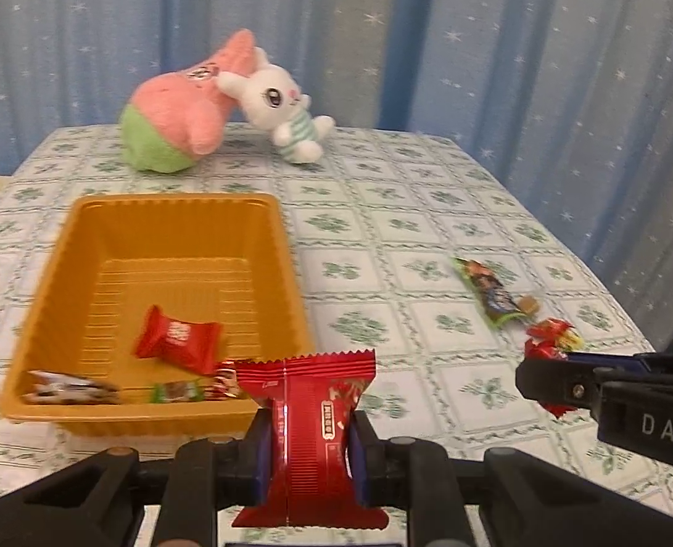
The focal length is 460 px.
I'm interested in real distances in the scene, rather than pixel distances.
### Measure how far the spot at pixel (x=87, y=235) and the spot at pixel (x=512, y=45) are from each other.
around 90.4 cm

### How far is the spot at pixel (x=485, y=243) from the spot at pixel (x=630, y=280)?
around 94.0 cm

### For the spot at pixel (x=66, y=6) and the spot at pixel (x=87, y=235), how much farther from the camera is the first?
around 35.3 cm

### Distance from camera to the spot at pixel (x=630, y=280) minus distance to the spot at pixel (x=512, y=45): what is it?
around 34.2 cm

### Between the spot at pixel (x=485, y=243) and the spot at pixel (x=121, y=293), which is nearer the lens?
the spot at pixel (x=121, y=293)

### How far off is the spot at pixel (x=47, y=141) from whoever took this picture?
around 68.7 cm

